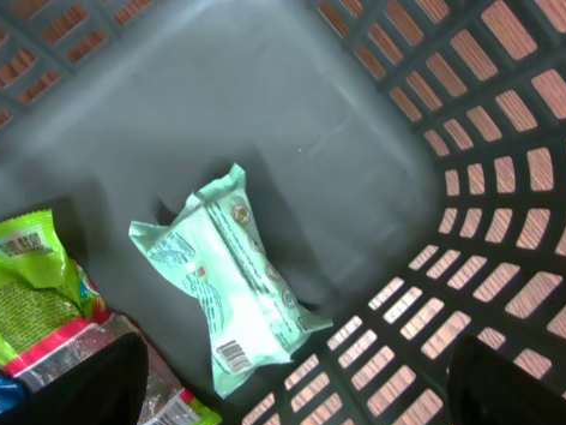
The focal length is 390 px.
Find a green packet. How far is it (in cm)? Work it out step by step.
Position in the image: (204, 252)
Opposite edges: (186, 201), (277, 362)
Span in the image = √((277 − 186)² + (362 − 201)²) = 185 px
Real span ≈ 11.3 cm
Distance from the camera = focal length × real span / span in the image = 390 × 11.3 / 185 = 23.8 cm
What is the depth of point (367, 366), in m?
0.204
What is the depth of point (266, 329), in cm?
22.2
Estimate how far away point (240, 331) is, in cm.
22.2
